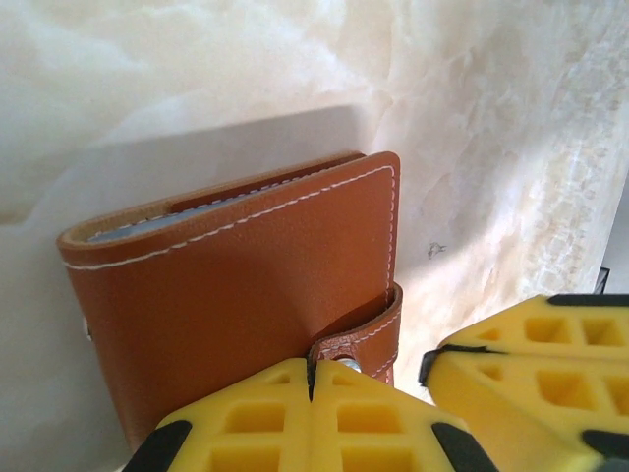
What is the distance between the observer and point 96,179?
6.4 centimetres

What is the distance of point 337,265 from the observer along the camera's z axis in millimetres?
89

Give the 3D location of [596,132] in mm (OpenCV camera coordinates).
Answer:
(220, -82, 291)

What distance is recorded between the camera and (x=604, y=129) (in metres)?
0.31

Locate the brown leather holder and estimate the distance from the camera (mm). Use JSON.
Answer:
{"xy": [247, 285], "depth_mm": 74}

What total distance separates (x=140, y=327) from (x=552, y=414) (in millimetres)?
85

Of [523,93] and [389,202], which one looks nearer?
[389,202]

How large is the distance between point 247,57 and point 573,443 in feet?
0.33

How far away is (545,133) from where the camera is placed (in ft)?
0.70

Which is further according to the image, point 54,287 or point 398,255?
point 398,255

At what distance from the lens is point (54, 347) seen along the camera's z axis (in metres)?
0.07

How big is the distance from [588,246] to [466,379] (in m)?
0.39

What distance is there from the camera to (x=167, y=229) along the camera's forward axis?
0.06 m

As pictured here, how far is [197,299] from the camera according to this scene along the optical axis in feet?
0.22

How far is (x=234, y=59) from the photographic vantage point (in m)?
0.08

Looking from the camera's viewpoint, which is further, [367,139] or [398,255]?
[398,255]

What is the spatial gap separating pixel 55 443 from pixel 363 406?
0.189ft

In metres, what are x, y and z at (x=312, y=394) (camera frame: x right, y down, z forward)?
(0.001, 0.030, 0.074)
